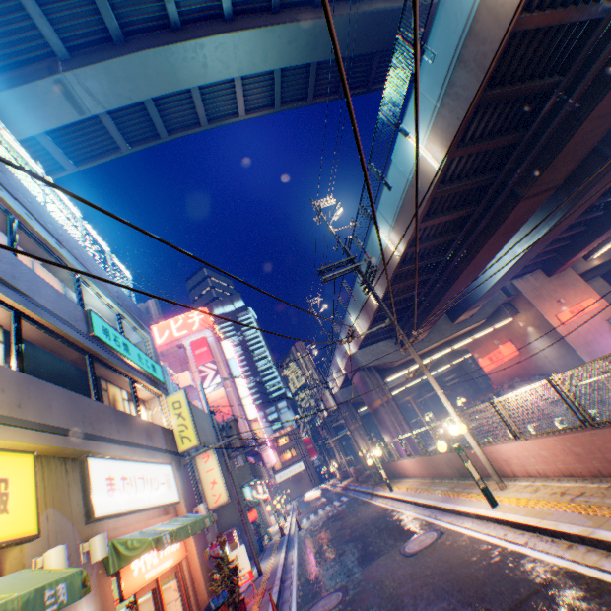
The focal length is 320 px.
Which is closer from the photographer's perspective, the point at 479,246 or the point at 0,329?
the point at 0,329

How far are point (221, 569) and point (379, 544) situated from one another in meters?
5.93

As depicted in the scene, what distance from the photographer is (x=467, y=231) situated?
15337mm

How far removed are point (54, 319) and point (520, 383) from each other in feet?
117

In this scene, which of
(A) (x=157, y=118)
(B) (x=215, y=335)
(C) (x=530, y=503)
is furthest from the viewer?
(B) (x=215, y=335)

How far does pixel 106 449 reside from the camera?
784cm

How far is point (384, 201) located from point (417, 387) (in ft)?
183

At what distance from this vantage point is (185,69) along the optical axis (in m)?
17.0

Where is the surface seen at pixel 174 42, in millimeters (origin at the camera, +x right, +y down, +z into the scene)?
(-6654, -13423, 16027)

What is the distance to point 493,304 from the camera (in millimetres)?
28937

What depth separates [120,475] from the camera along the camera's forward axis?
823 cm

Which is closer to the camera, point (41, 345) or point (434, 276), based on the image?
point (41, 345)

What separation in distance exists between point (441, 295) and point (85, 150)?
23.8 m

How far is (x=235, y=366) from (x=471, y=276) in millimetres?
40447

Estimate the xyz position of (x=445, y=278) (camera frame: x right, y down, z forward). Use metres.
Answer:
(8.12, -1.57, 18.11)

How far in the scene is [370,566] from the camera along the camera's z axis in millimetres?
9721

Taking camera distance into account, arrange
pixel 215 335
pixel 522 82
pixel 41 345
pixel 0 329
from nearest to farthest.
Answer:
pixel 0 329 → pixel 41 345 → pixel 522 82 → pixel 215 335

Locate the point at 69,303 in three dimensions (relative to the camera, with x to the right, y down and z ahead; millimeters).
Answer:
(-6598, -73, 8876)

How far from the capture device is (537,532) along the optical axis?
6.60m

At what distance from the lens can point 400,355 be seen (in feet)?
86.6

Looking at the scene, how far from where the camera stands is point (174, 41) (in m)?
16.1

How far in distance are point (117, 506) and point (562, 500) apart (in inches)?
400

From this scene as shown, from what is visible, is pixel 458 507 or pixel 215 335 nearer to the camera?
pixel 458 507
